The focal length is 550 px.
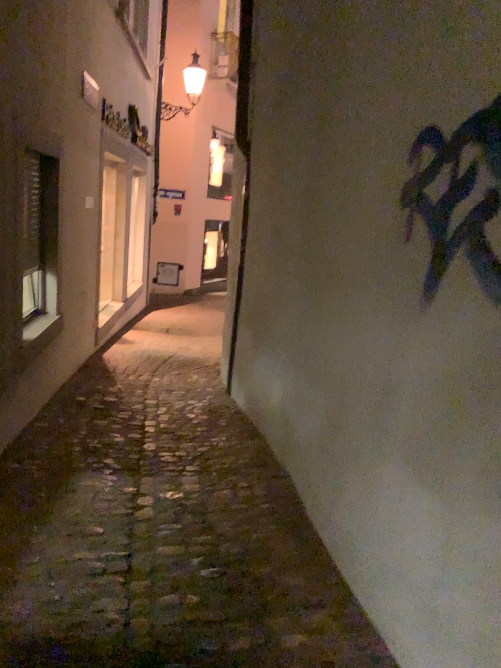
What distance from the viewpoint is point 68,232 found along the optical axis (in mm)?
4227

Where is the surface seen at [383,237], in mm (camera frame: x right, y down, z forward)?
(520, -346, 2143)

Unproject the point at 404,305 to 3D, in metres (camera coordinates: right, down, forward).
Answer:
(0.55, -0.08, 1.96)

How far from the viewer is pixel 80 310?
488 centimetres

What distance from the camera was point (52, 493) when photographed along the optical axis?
267cm

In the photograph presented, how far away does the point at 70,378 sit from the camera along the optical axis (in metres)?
4.64

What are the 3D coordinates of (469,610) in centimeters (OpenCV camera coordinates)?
(58, 75, 146)

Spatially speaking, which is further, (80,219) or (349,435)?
(80,219)

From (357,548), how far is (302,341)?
1226mm

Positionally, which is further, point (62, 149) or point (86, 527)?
point (62, 149)

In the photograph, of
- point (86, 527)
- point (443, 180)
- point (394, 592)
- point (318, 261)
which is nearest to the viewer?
point (443, 180)

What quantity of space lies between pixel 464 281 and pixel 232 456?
2.14 m

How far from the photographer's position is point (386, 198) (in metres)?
2.13

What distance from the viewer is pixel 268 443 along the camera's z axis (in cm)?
363

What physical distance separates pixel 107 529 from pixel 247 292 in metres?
2.56

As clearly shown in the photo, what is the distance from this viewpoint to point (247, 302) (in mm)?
4594

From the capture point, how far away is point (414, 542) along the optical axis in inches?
69.4

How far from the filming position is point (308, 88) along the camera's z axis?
9.94ft

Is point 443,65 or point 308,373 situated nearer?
point 443,65

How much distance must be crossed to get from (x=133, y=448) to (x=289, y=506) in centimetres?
111

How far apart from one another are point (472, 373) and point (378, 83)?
131 centimetres

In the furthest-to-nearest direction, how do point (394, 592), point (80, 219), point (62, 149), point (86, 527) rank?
point (80, 219) → point (62, 149) → point (86, 527) → point (394, 592)

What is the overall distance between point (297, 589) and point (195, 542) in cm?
50
